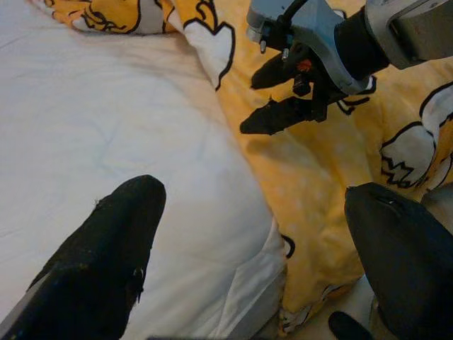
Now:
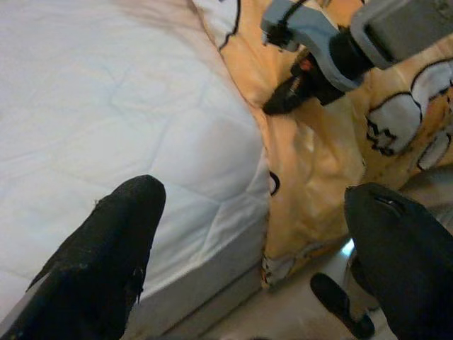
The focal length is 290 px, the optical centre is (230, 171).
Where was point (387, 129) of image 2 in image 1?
[402, 162]
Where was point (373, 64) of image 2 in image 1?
moved
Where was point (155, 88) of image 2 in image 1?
[150, 143]
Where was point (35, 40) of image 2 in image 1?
[14, 99]
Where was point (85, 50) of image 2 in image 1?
[69, 106]
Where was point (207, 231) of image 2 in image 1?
[223, 303]
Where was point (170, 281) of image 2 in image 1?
out of view
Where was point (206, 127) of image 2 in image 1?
[211, 182]
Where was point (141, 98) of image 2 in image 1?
[136, 156]
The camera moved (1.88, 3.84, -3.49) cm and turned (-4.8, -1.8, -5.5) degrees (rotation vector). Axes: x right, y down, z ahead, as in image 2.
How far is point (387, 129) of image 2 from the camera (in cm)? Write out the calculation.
Match in image 1: (402, 162)
Lens distortion: small
Without the rotation = (402, 162) rotated by (4.8, 1.8, 5.5) degrees = (416, 155)
Parallax in x = 416 - 387 = 29 px
Pixels from centre = 416 - 230 = 186 px
Depth = (focal length * move right - pixels from centre * move ahead) / parallax = (290 * 1.88 - 186 * (-3.49)) / 29 = (545.2 - (-649.14)) / 29 = 1194.34 / 29 = 41.2 cm
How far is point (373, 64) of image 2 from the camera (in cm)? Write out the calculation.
Match in image 1: it moved, so can't triangulate
Estimated depth ~ 24.3 cm
